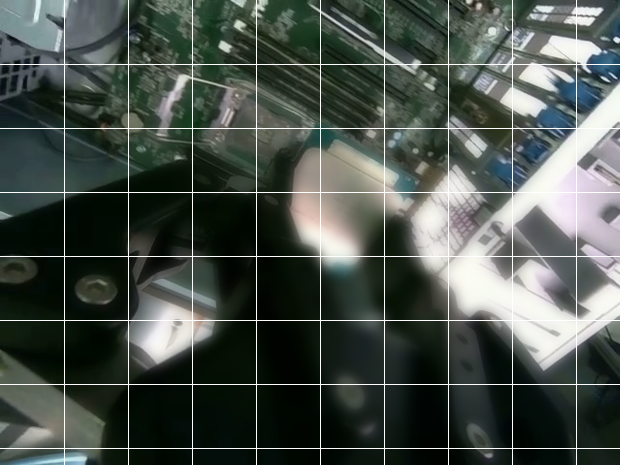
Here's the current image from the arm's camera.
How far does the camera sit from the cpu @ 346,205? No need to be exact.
0.15 meters
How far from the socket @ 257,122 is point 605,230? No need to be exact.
0.42 meters
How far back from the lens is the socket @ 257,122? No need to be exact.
0.37 meters
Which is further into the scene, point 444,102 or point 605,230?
point 605,230
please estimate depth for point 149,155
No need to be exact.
0.39 meters
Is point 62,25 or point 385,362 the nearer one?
point 385,362
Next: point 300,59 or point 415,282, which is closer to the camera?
point 415,282
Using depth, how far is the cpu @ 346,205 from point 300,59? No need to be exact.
0.24 meters
